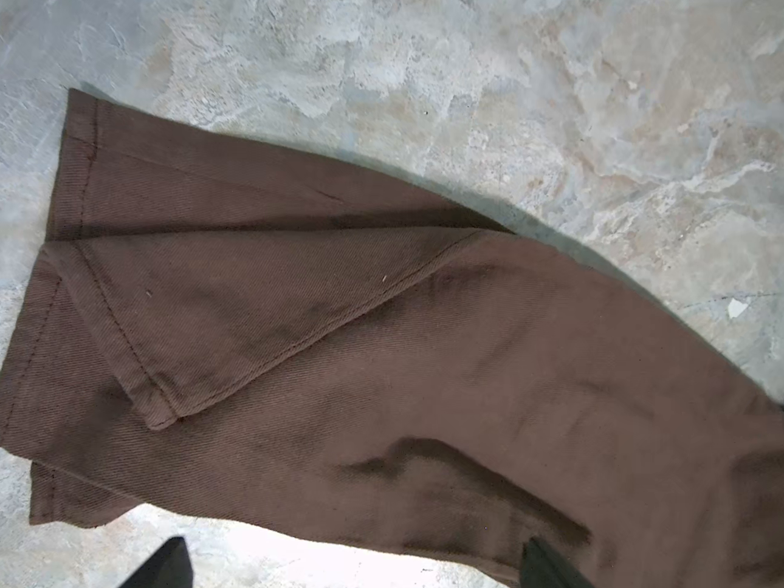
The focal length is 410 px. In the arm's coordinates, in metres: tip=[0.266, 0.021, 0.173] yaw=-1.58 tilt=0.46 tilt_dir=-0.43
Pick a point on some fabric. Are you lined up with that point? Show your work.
Fabric: pixel (296, 353)
Going straight down, the gripper lands at: (298, 402)
Error right in the picture ≈ -0.001 m
Error up in the picture ≈ 0.028 m
Picture right, in the arm's axes = (cos(yaw), sin(yaw)) = (cos(-1.58), sin(-1.58)) = (-0.009, -1.000)
Picture up, in the arm's axes = (-sin(yaw), cos(yaw)) = (1.000, -0.009)
Move = error right × picture right + error up × picture up = -0.001 × (-0.009, -1.000) + 0.028 × (1.000, -0.009) = (0.028, 0.001) m
Goal = tip + move = (0.266, 0.021) + (0.028, 0.001) = (0.294, 0.022) m
Length of the move = √(0.028² + 0.001²) = 0.028 m
Lined up (within 0.02 m)? 0.028 ≥ 0.02, so no
